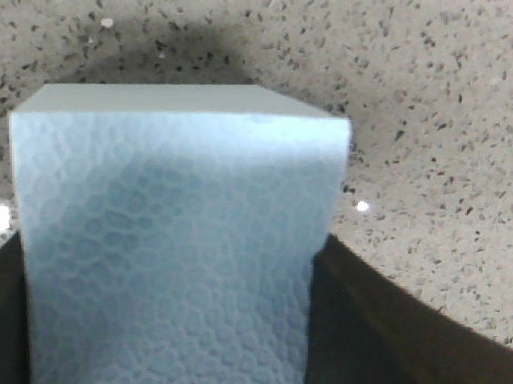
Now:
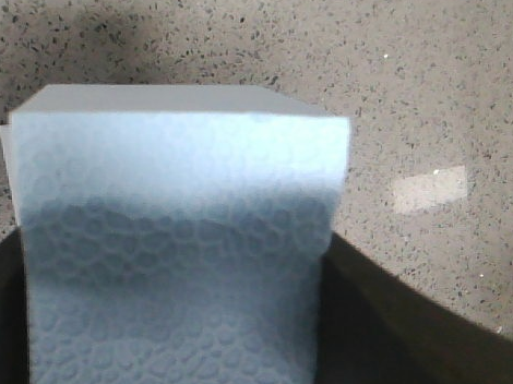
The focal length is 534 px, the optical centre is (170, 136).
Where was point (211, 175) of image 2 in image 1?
moved
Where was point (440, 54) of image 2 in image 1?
out of view
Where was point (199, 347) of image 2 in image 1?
moved
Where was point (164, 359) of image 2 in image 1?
moved
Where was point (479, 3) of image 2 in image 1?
out of view
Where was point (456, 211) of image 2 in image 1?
out of view
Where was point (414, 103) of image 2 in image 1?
out of view
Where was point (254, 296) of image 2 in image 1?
moved
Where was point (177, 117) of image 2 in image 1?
moved
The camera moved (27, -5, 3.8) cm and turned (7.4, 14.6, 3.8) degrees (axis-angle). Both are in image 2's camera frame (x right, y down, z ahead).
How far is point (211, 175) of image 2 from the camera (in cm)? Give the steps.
In image 1: it moved, so can't triangulate
Estimated depth ≈ 9.4 cm
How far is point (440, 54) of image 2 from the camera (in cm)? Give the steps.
In image 1: out of view, so can't triangulate
Estimated depth ≈ 29.2 cm
